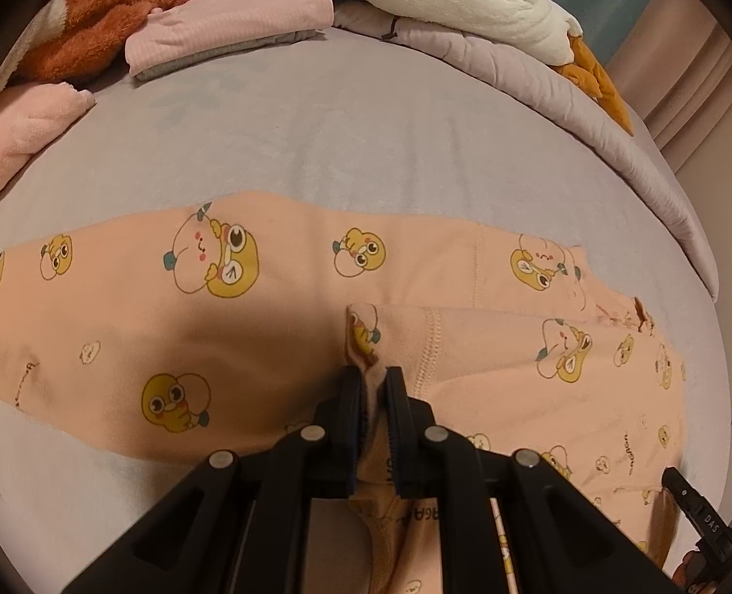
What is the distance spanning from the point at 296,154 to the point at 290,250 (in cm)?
7.8

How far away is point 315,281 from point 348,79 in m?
0.23

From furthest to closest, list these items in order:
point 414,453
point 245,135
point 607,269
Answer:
1. point 607,269
2. point 245,135
3. point 414,453

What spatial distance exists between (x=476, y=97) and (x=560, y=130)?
7.09 inches

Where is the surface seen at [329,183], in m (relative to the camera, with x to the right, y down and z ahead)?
(-0.021, -0.063, 0.156)

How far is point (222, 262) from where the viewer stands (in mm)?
115

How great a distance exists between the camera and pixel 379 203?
0.16 metres

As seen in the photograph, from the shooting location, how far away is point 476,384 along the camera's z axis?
0.397 feet

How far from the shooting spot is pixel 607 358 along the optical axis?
14.8 cm

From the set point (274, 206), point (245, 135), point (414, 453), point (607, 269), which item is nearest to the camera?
point (414, 453)

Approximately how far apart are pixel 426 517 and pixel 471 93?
414 mm

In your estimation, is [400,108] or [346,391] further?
[400,108]

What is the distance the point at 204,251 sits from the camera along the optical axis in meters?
0.12

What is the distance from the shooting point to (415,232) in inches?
5.96

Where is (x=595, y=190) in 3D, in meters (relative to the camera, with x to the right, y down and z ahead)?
(0.297, -0.142, 0.281)

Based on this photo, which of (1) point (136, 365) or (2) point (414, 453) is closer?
(2) point (414, 453)

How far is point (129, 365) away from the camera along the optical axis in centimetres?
8.9

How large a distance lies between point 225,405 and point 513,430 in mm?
125

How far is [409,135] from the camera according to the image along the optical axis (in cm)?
20.0

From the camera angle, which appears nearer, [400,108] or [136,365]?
[136,365]

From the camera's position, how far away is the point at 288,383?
0.11 m

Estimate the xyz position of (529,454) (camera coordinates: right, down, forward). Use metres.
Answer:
(0.044, 0.043, 0.063)

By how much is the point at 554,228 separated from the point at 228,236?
230 mm
